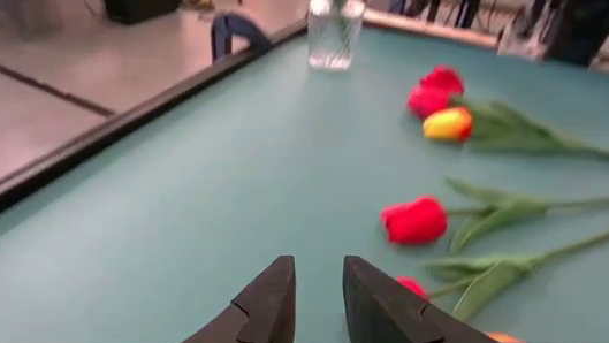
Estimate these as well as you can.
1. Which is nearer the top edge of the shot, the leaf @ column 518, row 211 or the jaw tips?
The leaf @ column 518, row 211.
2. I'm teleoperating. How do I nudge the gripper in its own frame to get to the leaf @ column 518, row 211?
Right by 17.2 centimeters, then down by 4.6 centimeters, then forward by 18.2 centimeters.
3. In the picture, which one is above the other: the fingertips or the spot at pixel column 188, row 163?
The spot at pixel column 188, row 163.
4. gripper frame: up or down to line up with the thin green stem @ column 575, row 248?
Down.
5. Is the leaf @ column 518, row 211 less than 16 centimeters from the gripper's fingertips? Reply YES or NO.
NO.
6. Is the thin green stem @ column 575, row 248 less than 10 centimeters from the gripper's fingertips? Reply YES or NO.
NO.
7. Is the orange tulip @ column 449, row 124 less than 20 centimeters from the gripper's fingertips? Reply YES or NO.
NO.
